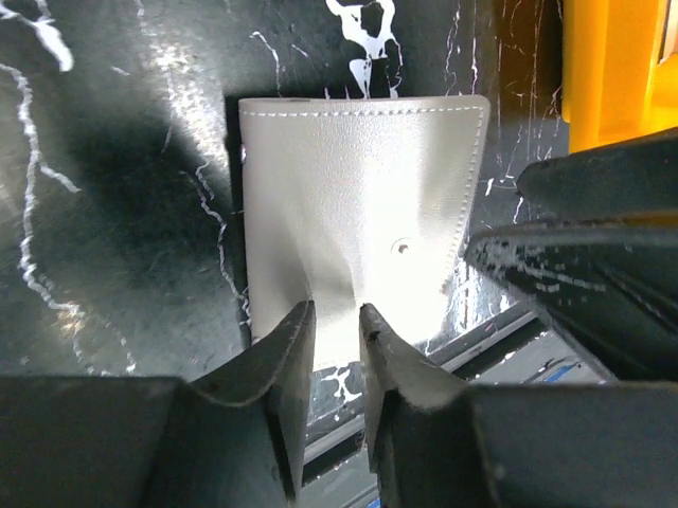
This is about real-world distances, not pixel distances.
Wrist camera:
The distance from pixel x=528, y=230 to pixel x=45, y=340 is fifteen centimetres.
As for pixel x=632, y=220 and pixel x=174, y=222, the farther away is pixel x=174, y=222.
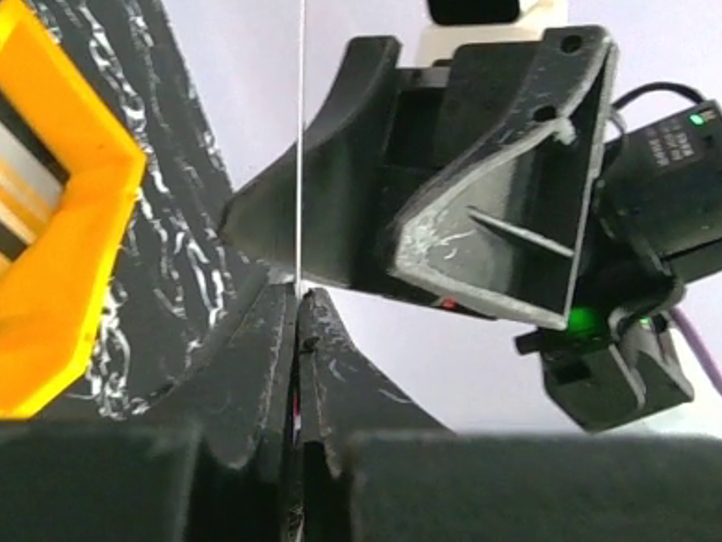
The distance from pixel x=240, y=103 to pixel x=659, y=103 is thirty-nine centimetres.
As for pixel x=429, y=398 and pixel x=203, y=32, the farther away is pixel x=429, y=398.
